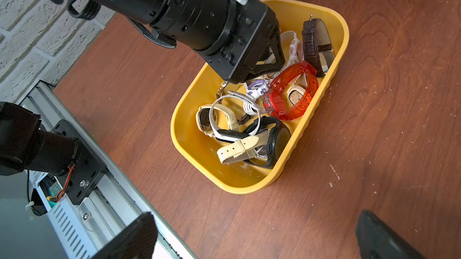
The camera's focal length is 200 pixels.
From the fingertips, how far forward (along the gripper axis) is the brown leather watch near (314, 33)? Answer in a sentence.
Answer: The brown leather watch near (314, 33) lies ahead of the gripper tips, along the gripper axis, by 20.8 cm.
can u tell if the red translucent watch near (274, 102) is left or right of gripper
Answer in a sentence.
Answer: Horizontally, the red translucent watch near (274, 102) is offset from the gripper to the right.
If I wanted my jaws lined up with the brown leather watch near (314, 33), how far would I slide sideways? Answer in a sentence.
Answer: The left/right displacement of the brown leather watch near (314, 33) relative to the tool tip is 6.8 cm to the right.
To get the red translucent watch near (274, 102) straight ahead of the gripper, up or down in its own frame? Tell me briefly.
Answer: Go down.
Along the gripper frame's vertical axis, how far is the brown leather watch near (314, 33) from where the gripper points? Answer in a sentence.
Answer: Aligning the fingers with the brown leather watch near (314, 33), as seen in the wrist camera, takes a vertical move of 5.2 cm up.
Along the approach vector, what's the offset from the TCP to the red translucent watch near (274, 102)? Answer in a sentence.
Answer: The axial distance from the jaws to the red translucent watch near (274, 102) is 18.1 cm.
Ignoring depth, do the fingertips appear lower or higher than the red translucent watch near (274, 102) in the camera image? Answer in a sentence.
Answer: The fingertips are lower in the camera image.
